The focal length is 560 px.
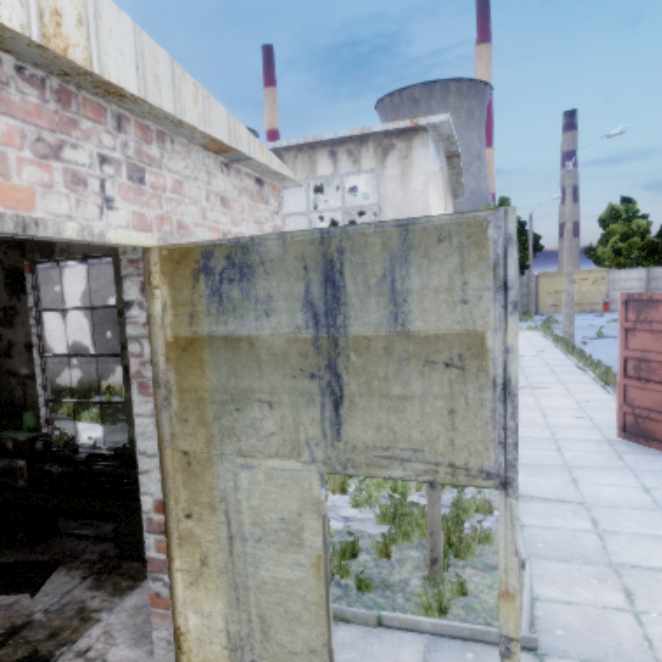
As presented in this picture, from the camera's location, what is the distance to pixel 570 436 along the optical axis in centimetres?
1302

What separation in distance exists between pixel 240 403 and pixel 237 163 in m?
3.20

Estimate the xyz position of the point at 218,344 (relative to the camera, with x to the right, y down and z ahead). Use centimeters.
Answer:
(-91, 11, 433)

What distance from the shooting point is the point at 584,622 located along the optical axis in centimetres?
598

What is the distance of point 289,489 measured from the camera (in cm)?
423

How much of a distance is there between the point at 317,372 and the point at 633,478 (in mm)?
8397

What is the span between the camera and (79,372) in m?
20.4

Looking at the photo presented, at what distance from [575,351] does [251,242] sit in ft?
77.6

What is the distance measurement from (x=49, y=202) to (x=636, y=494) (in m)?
9.63

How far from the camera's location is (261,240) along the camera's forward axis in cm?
413

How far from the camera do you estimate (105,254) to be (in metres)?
8.44

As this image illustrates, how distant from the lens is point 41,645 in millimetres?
5241

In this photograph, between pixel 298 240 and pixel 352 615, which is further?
pixel 352 615

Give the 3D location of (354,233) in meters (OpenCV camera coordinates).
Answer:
(0.14, -0.65, 3.90)

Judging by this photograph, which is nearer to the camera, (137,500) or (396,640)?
(396,640)

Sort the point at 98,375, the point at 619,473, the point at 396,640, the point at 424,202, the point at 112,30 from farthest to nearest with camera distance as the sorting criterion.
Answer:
the point at 98,375 → the point at 424,202 → the point at 619,473 → the point at 396,640 → the point at 112,30

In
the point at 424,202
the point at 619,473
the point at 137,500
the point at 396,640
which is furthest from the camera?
the point at 424,202

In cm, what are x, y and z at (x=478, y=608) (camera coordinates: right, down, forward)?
(157, 303, 621)

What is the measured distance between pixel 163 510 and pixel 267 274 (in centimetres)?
228

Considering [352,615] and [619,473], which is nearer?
[352,615]

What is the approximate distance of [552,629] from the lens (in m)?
5.85

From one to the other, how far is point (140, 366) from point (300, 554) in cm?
202

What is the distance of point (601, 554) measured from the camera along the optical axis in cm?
748
